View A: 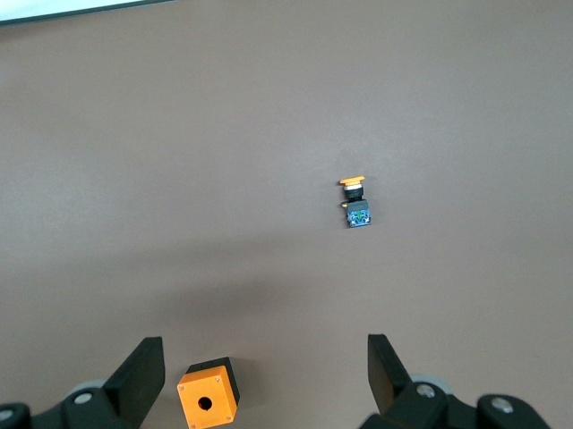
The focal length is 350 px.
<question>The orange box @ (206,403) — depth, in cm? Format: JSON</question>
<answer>{"value_cm": 53.7}</answer>
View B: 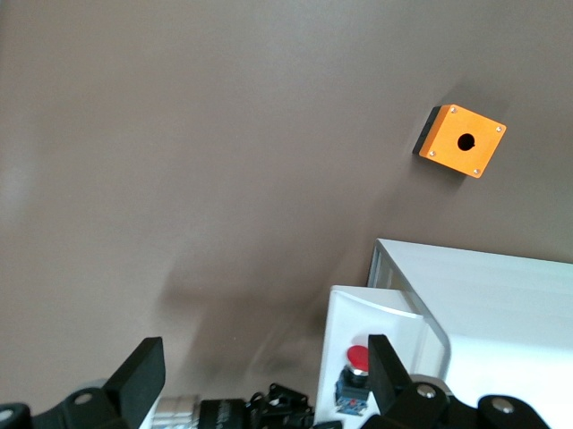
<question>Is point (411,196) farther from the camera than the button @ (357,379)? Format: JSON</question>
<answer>{"value": true}</answer>
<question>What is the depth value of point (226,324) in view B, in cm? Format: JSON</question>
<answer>{"value_cm": 59.4}</answer>
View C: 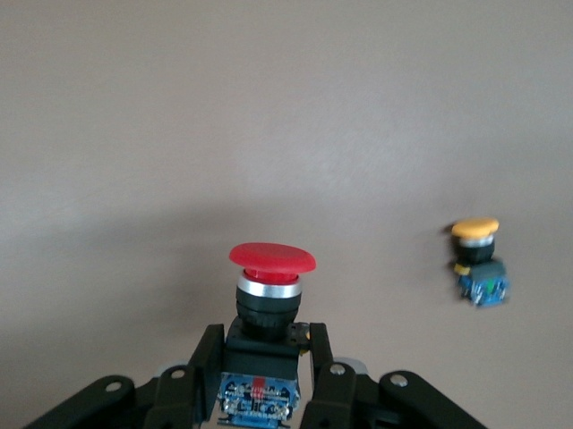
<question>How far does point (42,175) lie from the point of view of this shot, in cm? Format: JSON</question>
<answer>{"value_cm": 32.0}</answer>
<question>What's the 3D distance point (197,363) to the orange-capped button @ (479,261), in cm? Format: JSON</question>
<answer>{"value_cm": 28.5}</answer>
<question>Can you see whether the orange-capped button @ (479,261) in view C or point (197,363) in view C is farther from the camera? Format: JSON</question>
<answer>{"value": "orange-capped button @ (479,261) in view C"}</answer>
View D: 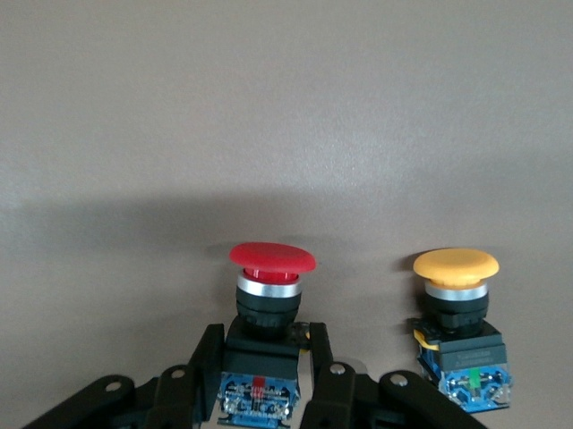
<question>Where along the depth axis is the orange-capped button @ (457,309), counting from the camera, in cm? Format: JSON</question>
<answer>{"value_cm": 16.5}</answer>
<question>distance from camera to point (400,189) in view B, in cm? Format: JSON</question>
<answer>{"value_cm": 52.0}</answer>
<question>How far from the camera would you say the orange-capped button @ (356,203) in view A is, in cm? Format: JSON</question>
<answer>{"value_cm": 53.6}</answer>
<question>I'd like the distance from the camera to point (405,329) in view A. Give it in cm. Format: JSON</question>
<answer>{"value_cm": 57.4}</answer>
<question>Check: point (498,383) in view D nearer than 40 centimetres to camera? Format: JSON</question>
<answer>{"value": true}</answer>
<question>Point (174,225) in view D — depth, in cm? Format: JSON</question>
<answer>{"value_cm": 18.2}</answer>
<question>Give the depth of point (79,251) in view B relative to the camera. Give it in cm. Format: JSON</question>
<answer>{"value_cm": 56.7}</answer>
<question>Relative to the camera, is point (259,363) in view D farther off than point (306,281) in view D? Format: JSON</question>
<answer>{"value": false}</answer>
